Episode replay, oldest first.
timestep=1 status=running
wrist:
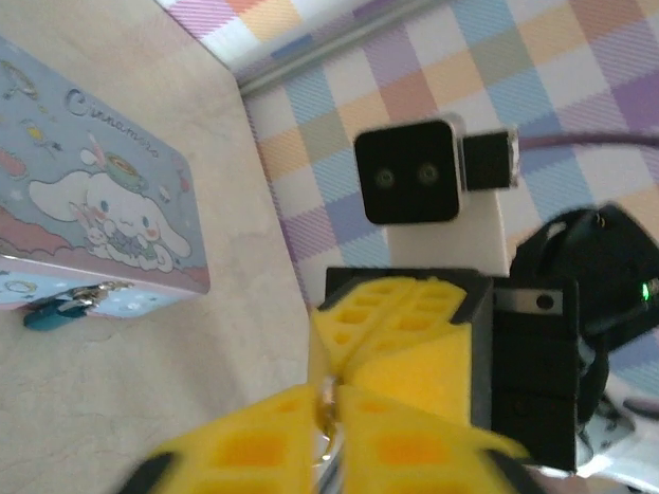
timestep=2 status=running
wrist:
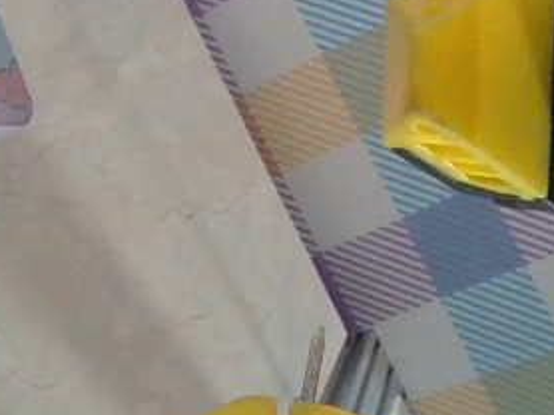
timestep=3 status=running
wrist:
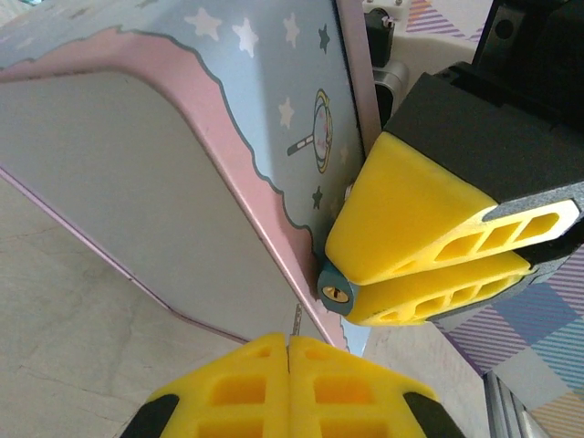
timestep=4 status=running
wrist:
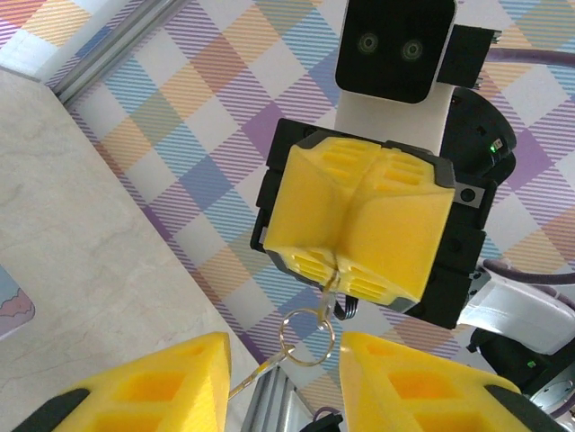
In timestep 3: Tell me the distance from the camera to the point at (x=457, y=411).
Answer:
42.2 cm.
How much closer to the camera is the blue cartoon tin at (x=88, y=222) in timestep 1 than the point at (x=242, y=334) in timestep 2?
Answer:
30.0 cm.
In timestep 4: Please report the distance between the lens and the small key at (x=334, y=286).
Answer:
10.0 cm.
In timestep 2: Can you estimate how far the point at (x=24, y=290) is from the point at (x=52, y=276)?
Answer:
2.3 cm.
